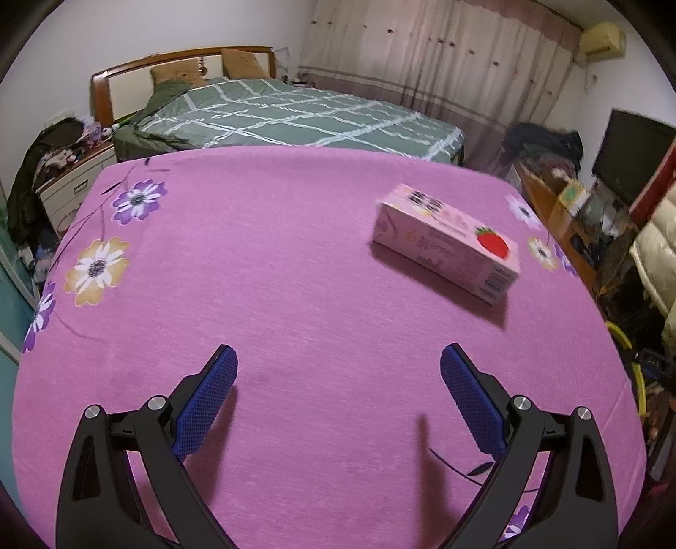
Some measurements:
Find the depth of the green checked cover at (x=287, y=114). Report lengths in mm.
Answer:
1161 mm.
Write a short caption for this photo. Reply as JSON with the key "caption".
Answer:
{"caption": "A small carton on a flowered tablecloth in a bedroom, seen between two gripper fingers"}
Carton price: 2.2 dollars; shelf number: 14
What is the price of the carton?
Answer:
The carton costs 2.2 dollars.
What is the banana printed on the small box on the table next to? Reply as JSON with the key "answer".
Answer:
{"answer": "There is no banana to be seen on the box; the fruit printed on it is a red strawberry, near the barcode end."}
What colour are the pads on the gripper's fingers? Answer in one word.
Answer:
Blue
The spot at (x=294, y=427) — depth, in mm?
Answer:
112 mm.
In this picture, how far from the camera is the purple flowered tablecloth at (x=275, y=262), in mm?
Answer:
181 mm.
